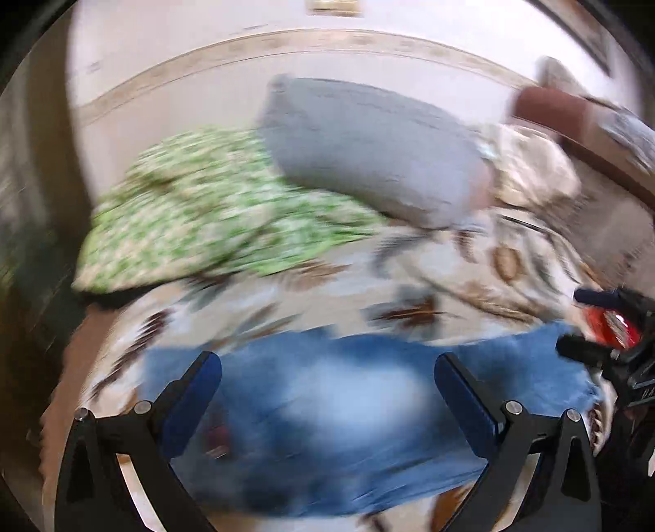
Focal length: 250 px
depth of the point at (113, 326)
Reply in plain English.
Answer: 13.3 inches, roughly.
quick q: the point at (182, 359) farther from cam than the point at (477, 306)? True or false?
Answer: False.
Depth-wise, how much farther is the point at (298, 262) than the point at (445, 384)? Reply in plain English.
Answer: That's about 14.8 inches.
